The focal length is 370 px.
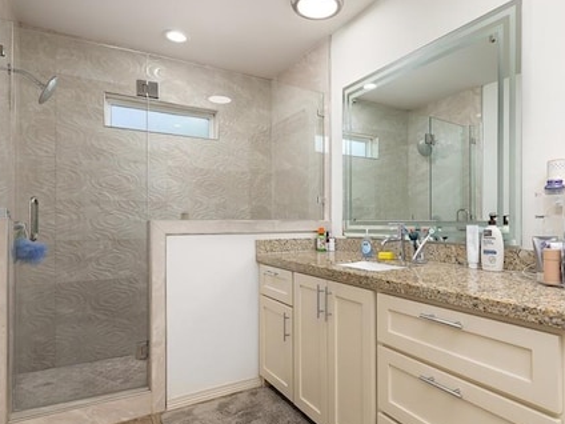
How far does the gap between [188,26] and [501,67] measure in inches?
80.9

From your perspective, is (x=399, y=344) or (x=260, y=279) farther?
(x=260, y=279)

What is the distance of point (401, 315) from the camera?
125 cm

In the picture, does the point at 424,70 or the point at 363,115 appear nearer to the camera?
the point at 424,70

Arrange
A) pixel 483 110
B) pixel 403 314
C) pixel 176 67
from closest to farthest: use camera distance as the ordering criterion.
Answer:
pixel 403 314, pixel 483 110, pixel 176 67

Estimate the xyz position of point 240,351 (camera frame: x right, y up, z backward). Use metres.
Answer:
(-0.25, -0.89, -2.33)

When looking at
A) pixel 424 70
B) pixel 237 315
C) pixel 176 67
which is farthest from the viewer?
pixel 176 67

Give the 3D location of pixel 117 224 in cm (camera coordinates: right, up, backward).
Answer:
(-101, -9, -243)

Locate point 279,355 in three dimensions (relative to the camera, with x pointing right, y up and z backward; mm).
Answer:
(-8, -840, -2124)

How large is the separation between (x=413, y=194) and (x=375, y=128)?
52cm

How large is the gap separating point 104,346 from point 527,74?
107 inches

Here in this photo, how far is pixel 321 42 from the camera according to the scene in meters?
2.83

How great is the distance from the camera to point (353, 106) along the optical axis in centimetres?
243

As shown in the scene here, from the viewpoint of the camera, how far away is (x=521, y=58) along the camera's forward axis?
1444 mm

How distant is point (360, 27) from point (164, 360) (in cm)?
239

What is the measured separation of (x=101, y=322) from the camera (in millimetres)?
2458

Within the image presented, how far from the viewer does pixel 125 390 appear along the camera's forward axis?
2121mm

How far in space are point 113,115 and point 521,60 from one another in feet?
7.71

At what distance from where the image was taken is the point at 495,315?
3.06 feet

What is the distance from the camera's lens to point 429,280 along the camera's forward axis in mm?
1249

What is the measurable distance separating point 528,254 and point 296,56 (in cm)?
241

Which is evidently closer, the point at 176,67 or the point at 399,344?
the point at 399,344

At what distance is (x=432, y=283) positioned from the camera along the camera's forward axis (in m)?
1.19
